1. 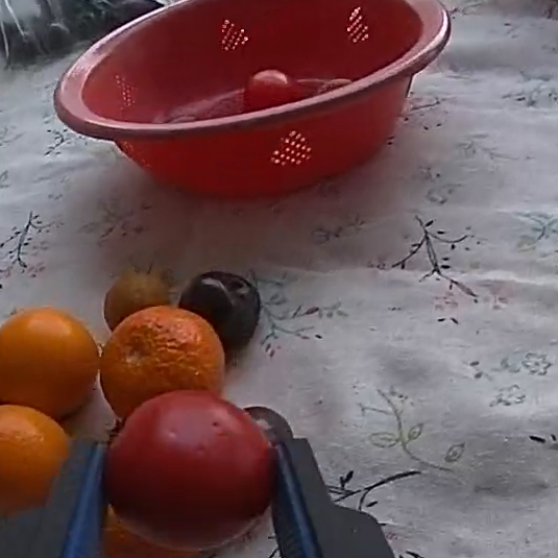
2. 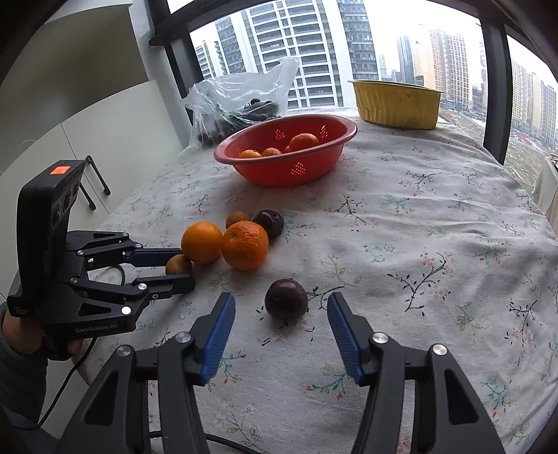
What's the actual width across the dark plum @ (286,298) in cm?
2.8 cm
